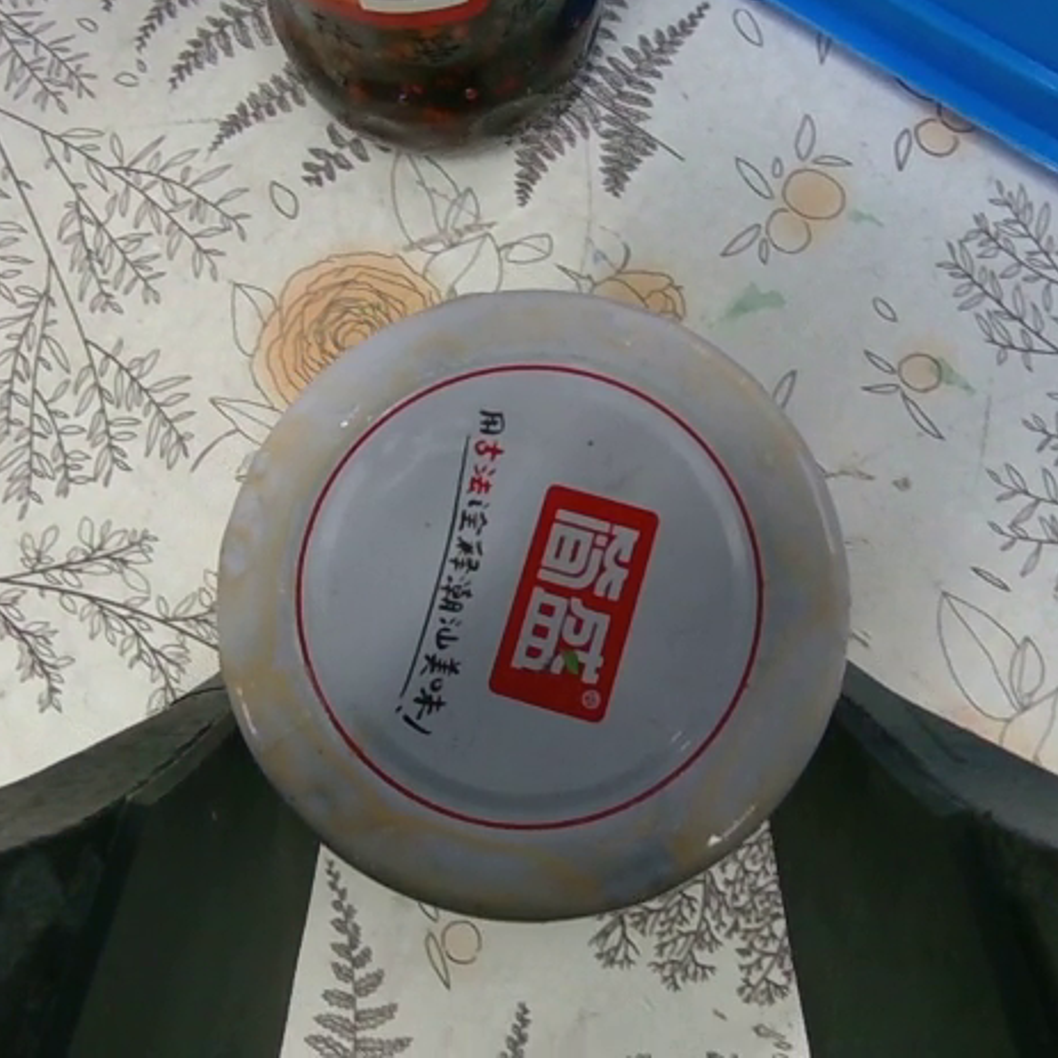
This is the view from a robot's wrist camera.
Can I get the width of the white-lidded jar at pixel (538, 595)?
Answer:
Looks like 6.0 cm.
